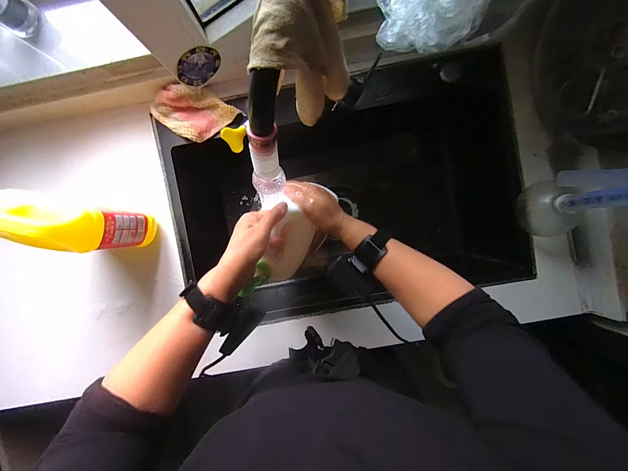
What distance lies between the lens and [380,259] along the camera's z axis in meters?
0.378

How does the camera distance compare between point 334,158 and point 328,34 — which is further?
point 334,158

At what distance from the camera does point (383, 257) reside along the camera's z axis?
14.81 inches

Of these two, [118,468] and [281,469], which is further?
[118,468]

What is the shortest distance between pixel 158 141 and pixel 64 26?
0.228m

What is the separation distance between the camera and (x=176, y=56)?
0.358 meters

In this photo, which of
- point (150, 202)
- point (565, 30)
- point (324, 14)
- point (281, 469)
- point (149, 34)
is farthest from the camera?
point (150, 202)

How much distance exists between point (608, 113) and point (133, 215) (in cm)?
74.3

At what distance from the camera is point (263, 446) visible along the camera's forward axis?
234 millimetres

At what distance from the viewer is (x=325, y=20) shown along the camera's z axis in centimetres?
23.5

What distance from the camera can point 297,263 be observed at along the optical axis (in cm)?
45.9

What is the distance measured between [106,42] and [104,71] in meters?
0.148

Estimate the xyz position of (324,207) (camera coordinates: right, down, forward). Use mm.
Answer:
(16, -41, 401)

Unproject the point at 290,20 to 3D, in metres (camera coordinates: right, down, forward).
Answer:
(-0.017, -0.156, 0.199)

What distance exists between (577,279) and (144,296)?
2.775 ft

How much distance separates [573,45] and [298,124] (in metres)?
0.503

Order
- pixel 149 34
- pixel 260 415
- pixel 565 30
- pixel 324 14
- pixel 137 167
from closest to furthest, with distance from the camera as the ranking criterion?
pixel 324 14
pixel 260 415
pixel 149 34
pixel 565 30
pixel 137 167

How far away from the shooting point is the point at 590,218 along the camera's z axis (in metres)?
0.477

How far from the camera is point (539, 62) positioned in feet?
1.600

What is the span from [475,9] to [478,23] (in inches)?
0.64

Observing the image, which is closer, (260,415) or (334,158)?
(260,415)

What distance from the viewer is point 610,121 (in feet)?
1.301

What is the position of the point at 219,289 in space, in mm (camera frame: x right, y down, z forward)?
(-115, 66, 335)
